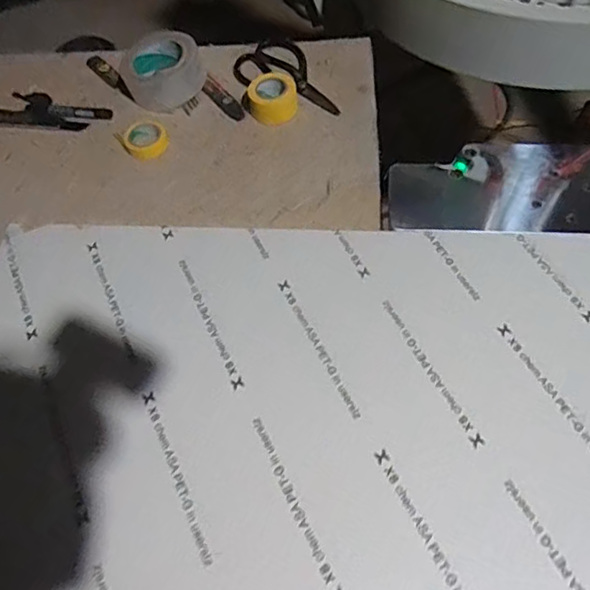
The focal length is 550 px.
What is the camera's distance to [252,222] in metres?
0.670

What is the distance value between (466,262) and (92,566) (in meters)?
0.471

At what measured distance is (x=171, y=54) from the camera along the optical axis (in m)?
0.792

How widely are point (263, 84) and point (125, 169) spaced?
221 millimetres

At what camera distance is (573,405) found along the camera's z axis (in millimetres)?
521

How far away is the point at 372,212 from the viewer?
2.192 ft

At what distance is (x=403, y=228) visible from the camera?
0.641 meters

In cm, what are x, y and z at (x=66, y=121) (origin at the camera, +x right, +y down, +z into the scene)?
(-33.3, -25.2, 79.7)

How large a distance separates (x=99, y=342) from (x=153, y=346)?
5.7 cm

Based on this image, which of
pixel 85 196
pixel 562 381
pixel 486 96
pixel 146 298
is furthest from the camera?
pixel 486 96

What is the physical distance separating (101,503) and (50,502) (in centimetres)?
5.7

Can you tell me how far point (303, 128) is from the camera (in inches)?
29.59

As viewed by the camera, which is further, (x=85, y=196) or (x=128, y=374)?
(x=85, y=196)

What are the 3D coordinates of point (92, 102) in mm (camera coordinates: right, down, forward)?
(-298, -283, 804)

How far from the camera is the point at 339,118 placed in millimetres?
747

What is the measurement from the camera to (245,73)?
82.3 cm

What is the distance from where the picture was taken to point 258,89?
2.463ft

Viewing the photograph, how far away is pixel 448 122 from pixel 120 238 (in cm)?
145.8

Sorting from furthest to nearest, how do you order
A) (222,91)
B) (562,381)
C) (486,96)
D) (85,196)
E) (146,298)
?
(486,96), (222,91), (85,196), (146,298), (562,381)

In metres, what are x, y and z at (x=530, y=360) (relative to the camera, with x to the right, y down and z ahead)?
(0.234, 0.065, 0.545)

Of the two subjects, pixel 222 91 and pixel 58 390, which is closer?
pixel 58 390

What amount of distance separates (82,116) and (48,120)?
5.1cm

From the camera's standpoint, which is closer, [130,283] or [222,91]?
[130,283]
